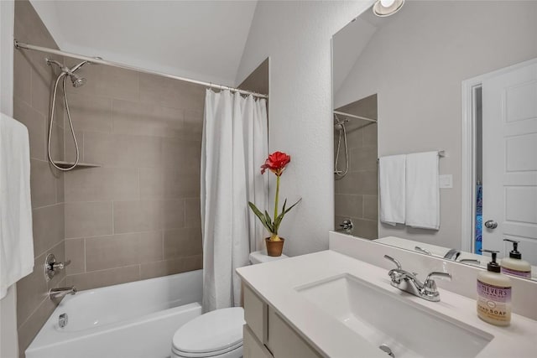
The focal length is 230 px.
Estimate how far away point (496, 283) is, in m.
0.54
